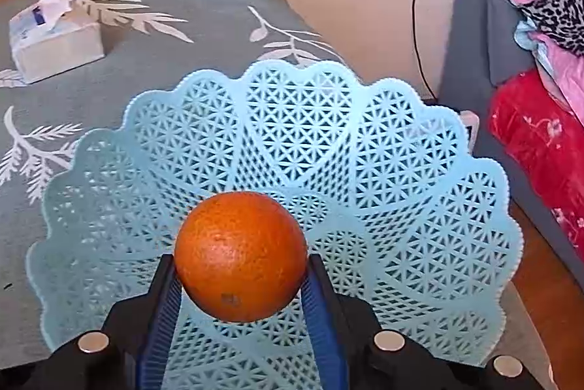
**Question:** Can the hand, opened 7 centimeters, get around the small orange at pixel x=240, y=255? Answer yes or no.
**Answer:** Yes.

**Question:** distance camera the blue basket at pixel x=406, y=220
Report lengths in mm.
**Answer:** It's about 201 millimeters away.

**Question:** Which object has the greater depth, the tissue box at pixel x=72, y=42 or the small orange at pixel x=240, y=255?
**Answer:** Farther: the tissue box

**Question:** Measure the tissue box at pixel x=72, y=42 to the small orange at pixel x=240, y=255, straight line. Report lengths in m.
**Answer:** Close to 0.356 meters.

